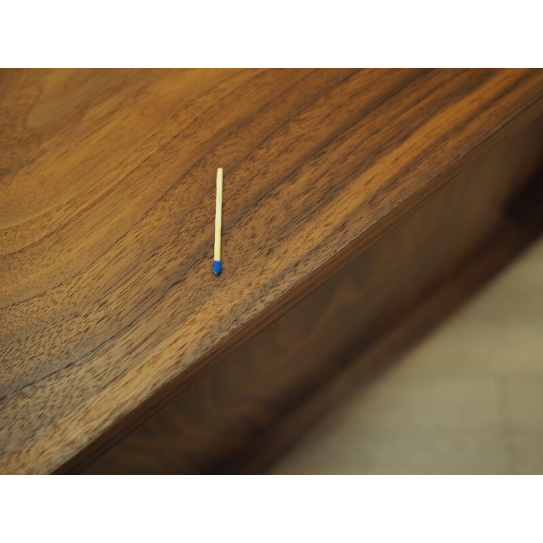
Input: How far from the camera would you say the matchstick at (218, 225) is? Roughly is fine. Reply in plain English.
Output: Looks like 32 cm.
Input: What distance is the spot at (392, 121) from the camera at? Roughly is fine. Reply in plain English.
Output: Roughly 35 cm.
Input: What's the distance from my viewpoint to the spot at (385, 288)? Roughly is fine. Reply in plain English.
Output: Looks like 37 cm.
